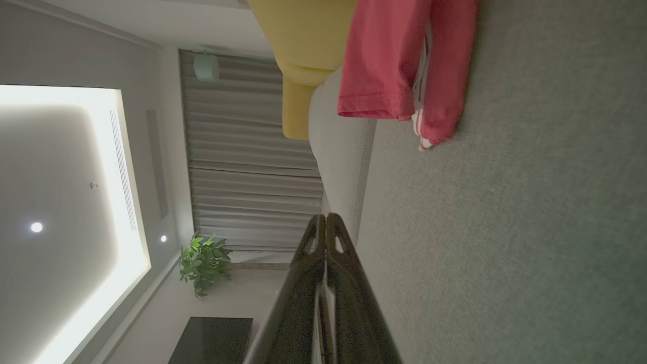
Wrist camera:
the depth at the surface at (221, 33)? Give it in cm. 207.0 centimeters
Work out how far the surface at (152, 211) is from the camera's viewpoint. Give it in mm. 3314 millimeters
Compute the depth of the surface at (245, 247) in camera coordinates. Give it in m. 4.201 meters
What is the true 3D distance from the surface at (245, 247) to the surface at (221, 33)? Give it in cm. 309.4 centimeters
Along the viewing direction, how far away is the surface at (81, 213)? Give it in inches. 90.8 inches
